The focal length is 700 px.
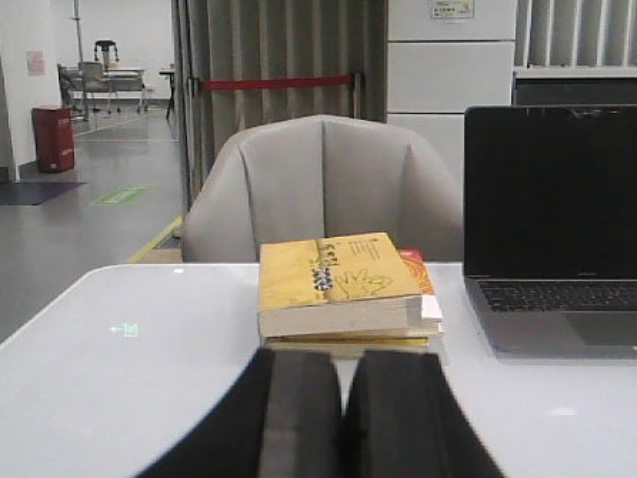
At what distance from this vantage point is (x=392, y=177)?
3.986 feet

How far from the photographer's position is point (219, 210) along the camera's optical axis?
3.798ft

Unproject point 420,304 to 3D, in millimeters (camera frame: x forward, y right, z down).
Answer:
(622, 91, 59)

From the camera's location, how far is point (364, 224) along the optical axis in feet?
4.055

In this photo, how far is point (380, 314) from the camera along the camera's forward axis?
621mm

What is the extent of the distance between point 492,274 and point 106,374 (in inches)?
18.19

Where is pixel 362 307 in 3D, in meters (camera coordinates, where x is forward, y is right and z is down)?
(0.619, 0.039, 0.061)

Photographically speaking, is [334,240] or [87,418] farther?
[334,240]

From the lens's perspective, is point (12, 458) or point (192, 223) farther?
point (192, 223)

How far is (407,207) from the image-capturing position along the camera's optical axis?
3.921 feet

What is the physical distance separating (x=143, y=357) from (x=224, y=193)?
530 mm

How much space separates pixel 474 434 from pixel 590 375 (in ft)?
1.860

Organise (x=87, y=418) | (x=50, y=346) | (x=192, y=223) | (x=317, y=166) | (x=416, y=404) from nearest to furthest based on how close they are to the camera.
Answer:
1. (x=416, y=404)
2. (x=87, y=418)
3. (x=50, y=346)
4. (x=192, y=223)
5. (x=317, y=166)

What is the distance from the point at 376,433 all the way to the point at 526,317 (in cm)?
66.8

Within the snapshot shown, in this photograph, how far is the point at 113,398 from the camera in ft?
1.963

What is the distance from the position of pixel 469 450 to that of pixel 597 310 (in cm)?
70.9

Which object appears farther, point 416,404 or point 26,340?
point 26,340

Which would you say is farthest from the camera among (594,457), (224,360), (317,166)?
(317,166)

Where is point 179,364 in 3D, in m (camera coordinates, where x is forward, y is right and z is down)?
(0.659, -0.129, 0.117)

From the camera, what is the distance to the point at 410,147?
1.219 meters

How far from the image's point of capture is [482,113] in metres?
0.827

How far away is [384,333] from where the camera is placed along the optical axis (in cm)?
64.0

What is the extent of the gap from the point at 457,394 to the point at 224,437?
524 millimetres
